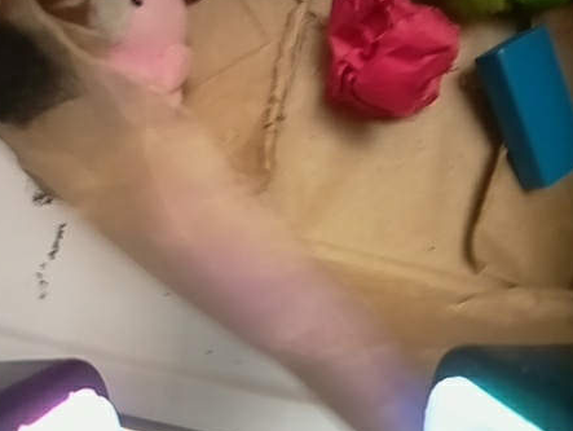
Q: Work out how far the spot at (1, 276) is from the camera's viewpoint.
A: 19.8 centimeters
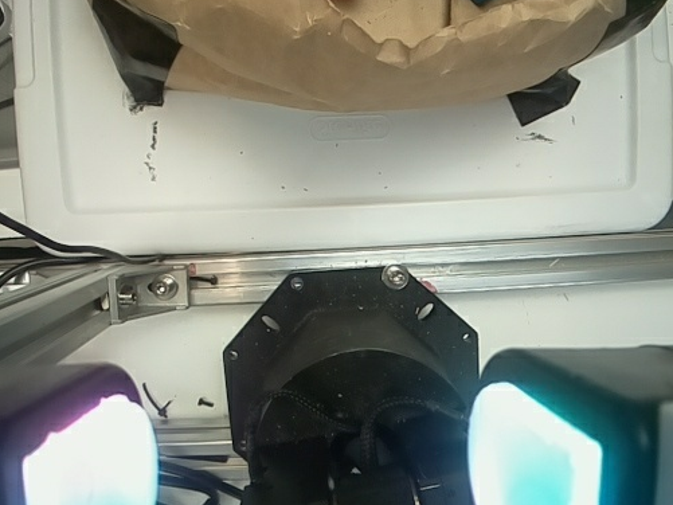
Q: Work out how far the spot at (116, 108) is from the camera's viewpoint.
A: 27.7 centimeters
